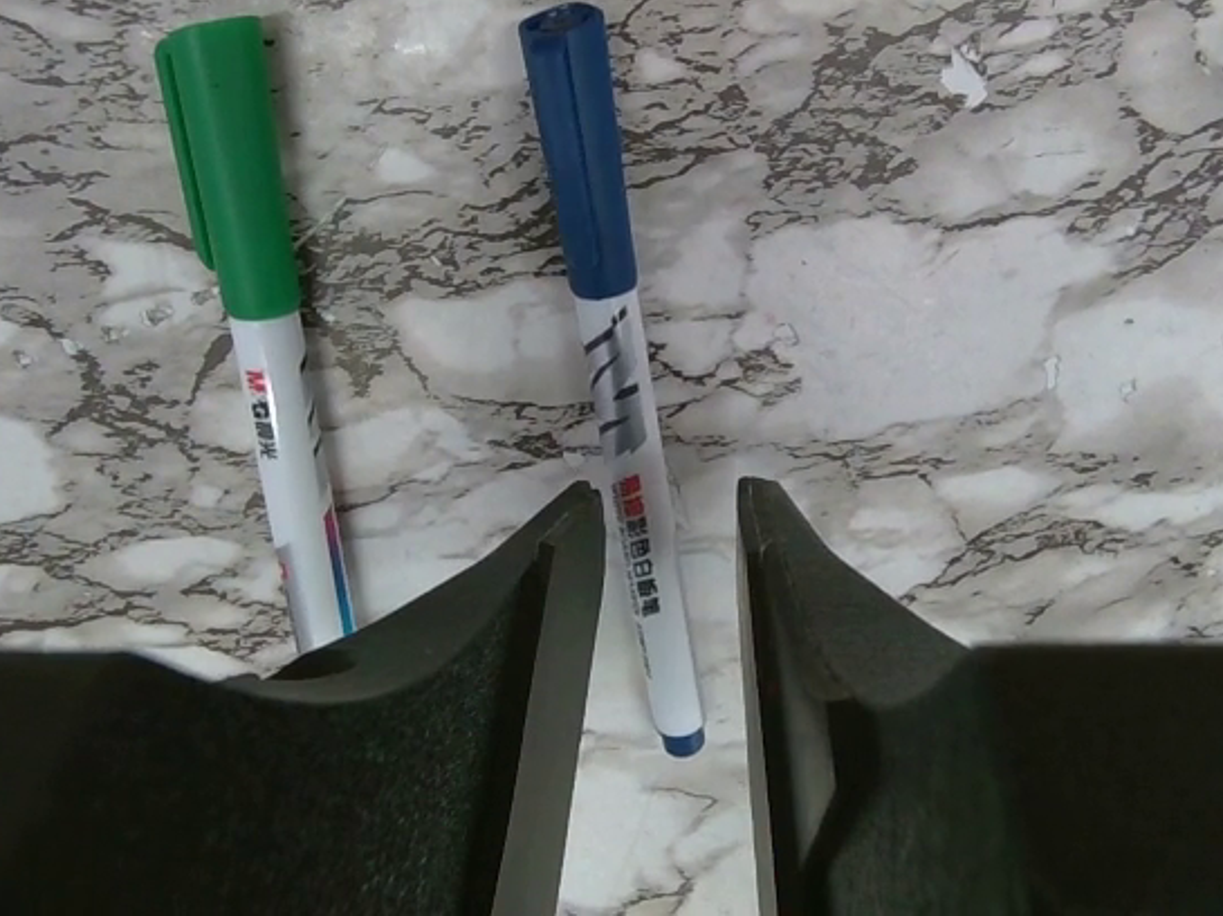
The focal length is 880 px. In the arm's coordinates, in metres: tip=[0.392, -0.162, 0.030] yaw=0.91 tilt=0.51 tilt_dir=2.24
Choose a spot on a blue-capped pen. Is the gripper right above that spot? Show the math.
Blue-capped pen: at (615, 380)
Spot straight below the gripper: (665, 483)
Error right in the picture ≈ -0.008 m
Error up in the picture ≈ 0.020 m
Picture right, in the arm's axes = (cos(yaw), sin(yaw)) = (cos(0.91), sin(0.91)) = (0.614, 0.790)
Picture up, in the arm's axes = (-sin(yaw), cos(yaw)) = (-0.790, 0.614)
Move = error right × picture right + error up × picture up = -0.008 × (0.614, 0.790) + 0.020 × (-0.790, 0.614) = (-0.021, 0.006) m
New position = tip + move = (0.392, -0.162) + (-0.021, 0.006) = (0.371, -0.156) m
Distance to move = √((-0.021)² + 0.006²) = 0.022 m
Lined up (within 0.02 m)? 0.022 ≥ 0.02, so no
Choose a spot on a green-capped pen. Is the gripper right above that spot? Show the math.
Green-capped pen: at (256, 335)
Spot straight below the gripper: (665, 483)
Error right in the picture ≈ -0.061 m
Error up in the picture ≈ 0.031 m
Picture right, in the arm's axes = (cos(yaw), sin(yaw)) = (cos(0.91), sin(0.91)) = (0.614, 0.790)
Picture up, in the arm's axes = (-sin(yaw), cos(yaw)) = (-0.790, 0.614)
Move = error right × picture right + error up × picture up = -0.061 × (0.614, 0.790) + 0.031 × (-0.790, 0.614) = (-0.062, -0.029) m
New position = tip + move = (0.392, -0.162) + (-0.062, -0.029) = (0.330, -0.191) m
Distance to move = √((-0.062)² + (-0.029)²) = 0.068 m
Lined up (within 0.02 m)? 0.068 ≥ 0.02, so no
